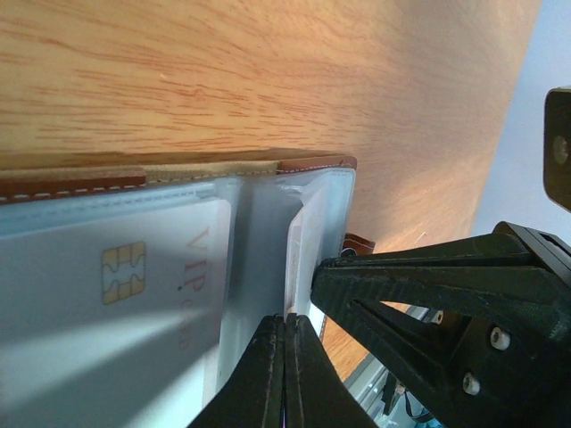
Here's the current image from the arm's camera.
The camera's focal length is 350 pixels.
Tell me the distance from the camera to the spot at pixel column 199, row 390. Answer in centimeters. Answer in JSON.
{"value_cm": 9.4}
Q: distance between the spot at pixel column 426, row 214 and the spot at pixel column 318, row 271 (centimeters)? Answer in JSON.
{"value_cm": 19.9}
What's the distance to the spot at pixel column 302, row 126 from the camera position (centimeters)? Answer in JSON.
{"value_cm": 11.6}
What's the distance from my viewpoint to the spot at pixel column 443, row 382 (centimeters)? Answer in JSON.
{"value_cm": 12.8}
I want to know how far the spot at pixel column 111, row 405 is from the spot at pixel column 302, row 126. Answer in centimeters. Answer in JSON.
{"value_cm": 9.2}
